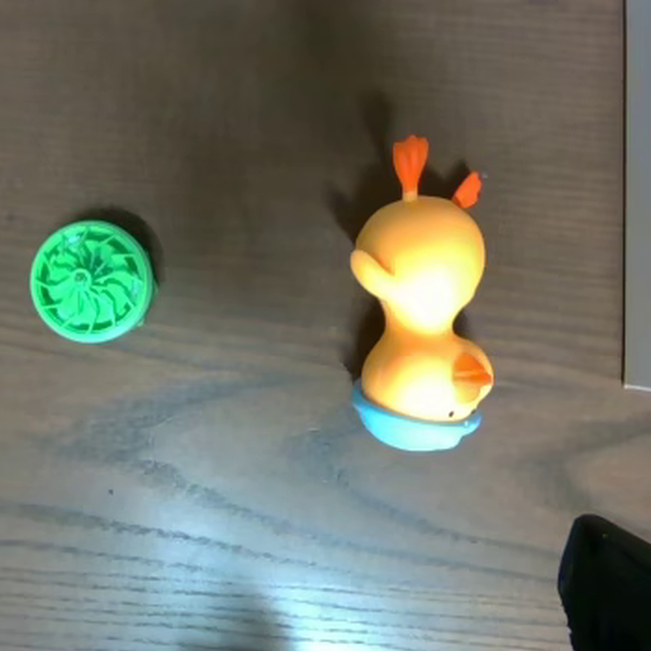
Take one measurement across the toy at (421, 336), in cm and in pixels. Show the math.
Physical span ≈ 12.3 cm
Edge pixels: (419, 138), (423, 449)
Span in pixels = √((423 - 419)² + (449 - 138)²) = 311 px
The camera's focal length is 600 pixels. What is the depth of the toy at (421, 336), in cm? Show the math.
Depth = focal length × physical span / span in pixels = 600 × 12.3 / 311 = 23.7 cm
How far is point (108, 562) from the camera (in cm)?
28.1
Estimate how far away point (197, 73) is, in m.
0.28
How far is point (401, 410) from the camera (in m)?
0.24
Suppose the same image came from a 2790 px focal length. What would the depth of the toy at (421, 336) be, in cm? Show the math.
Depth = focal length × physical span / span in pixels = 2790 × 12.3 / 311 = 110.3 cm
